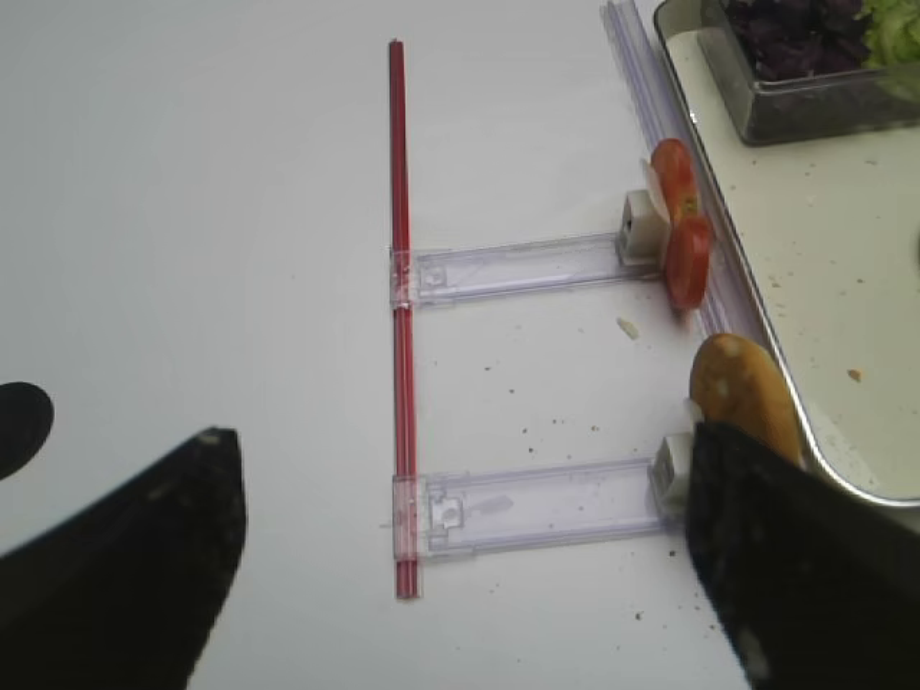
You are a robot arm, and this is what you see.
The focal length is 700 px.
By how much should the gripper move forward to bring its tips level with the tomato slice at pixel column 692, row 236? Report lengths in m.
Looks like 0.223 meters.
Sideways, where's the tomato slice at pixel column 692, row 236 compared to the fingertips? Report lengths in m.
Roughly 0.111 meters right for the tomato slice at pixel column 692, row 236.
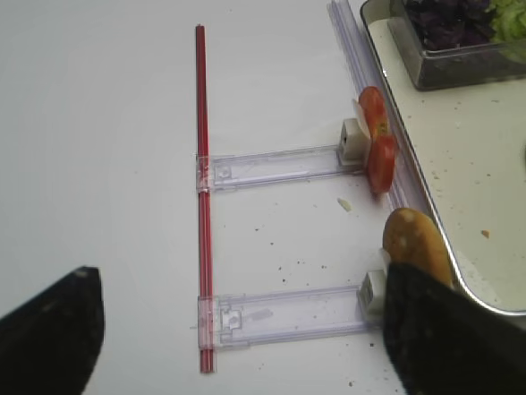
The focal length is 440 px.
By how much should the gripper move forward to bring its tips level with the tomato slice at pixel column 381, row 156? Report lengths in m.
Looks like 0.219 meters.
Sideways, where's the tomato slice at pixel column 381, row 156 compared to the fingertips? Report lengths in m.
Roughly 0.109 meters right for the tomato slice at pixel column 381, row 156.
